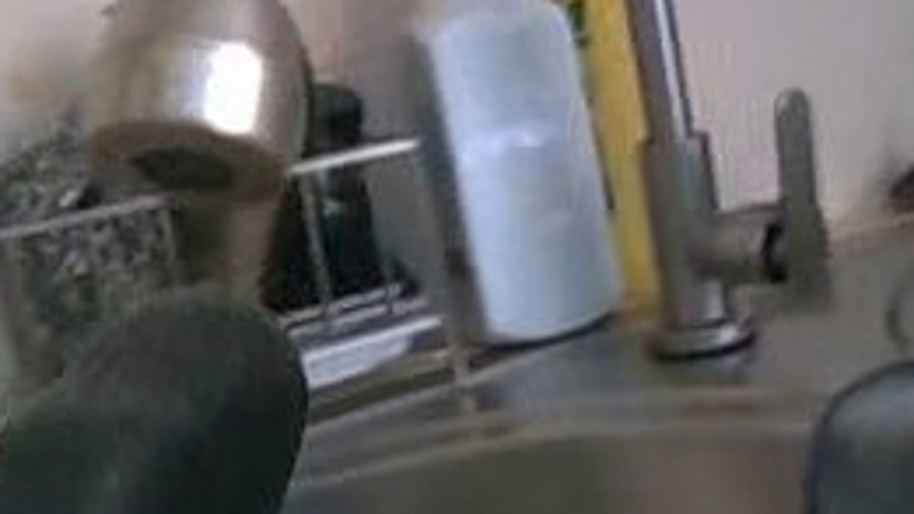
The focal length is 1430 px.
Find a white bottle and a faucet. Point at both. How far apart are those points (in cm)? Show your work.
White bottle: pixel (492, 43), depth ≈ 51.4 cm
Faucet: pixel (197, 71), depth ≈ 26.4 cm
Difference across the image ≈ 5.2 cm
Depth difference = 51.4 - 26.4 = 25.0 cm
Distance = √(difference across the image² + depth difference²) = √(5.2² + 25.0²) = 25.5 cm
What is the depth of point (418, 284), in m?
0.499
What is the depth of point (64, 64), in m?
0.499
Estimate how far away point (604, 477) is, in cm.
44.5
